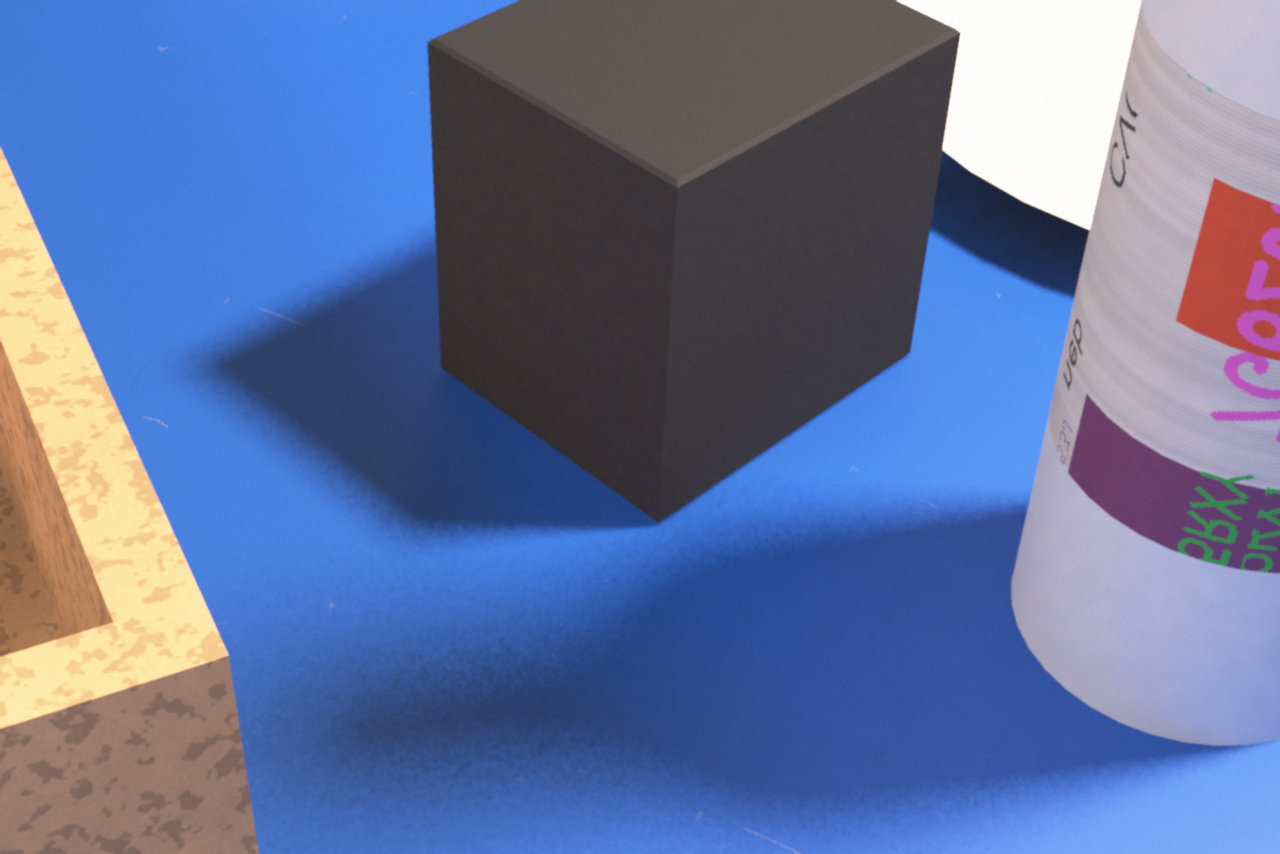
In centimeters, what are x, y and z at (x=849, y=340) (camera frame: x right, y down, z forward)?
(4.0, -1.6, 37.4)

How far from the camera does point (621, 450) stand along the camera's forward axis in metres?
0.35

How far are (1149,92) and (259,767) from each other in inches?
6.66

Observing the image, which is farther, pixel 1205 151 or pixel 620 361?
pixel 620 361

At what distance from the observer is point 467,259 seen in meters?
0.36

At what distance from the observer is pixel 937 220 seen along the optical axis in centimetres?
43.2

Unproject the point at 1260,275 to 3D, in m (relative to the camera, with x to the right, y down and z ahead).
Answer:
(0.083, -0.020, 0.264)

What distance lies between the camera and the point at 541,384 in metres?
0.36

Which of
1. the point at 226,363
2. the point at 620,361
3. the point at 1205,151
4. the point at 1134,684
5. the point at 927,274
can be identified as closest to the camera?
the point at 1205,151

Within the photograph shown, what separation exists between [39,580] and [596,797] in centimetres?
10.5

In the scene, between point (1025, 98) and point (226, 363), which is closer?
point (226, 363)

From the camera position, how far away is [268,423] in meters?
0.37

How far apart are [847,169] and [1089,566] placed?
0.267ft

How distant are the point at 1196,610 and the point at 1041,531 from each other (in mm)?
31

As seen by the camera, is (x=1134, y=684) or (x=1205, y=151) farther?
(x=1134, y=684)

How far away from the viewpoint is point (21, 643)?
32.6 centimetres

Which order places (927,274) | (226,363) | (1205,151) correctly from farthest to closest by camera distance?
(927,274) > (226,363) > (1205,151)

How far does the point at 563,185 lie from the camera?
330mm

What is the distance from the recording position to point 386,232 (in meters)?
0.42

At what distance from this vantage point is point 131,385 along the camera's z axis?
38.1cm

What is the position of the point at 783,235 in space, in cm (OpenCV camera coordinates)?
(2.5, -3.3, 33.8)

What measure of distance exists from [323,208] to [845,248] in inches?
5.08

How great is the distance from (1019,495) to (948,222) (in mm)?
88
